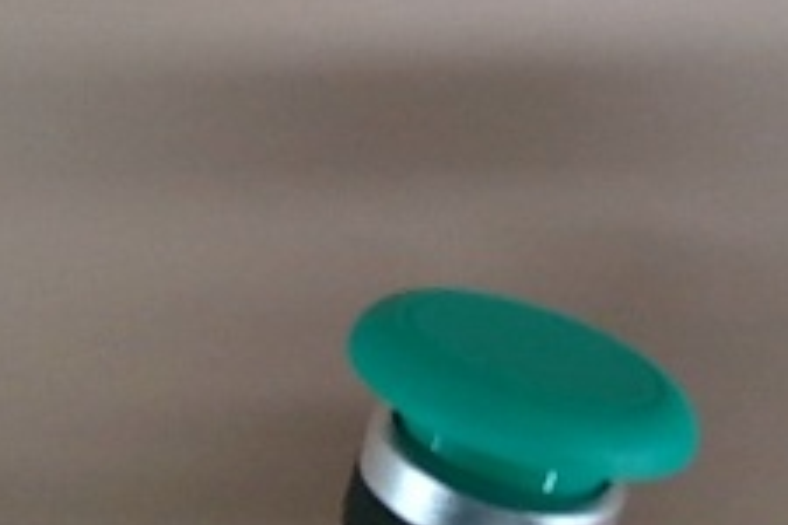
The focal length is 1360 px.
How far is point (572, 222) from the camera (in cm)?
31.5
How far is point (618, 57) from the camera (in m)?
0.307
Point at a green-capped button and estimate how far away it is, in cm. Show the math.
Position in the image: (534, 411)
Edge pixels: (350, 349), (689, 461)
Span in the image = √((689 - 350)² + (461 - 349)²) = 357 px
Actual span ≈ 3.9 cm
Depth = focal length × actual span / span in the image = 1360 × 3.9 / 357 = 14.9 cm
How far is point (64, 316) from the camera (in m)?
0.325
